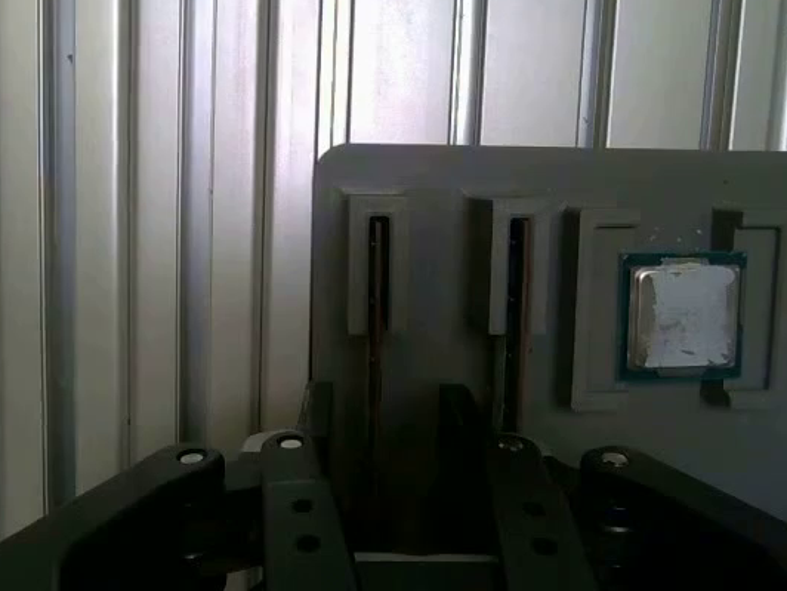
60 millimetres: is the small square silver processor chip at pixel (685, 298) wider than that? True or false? false
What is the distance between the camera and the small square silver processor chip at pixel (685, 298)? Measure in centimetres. approximately 16.2 centimetres
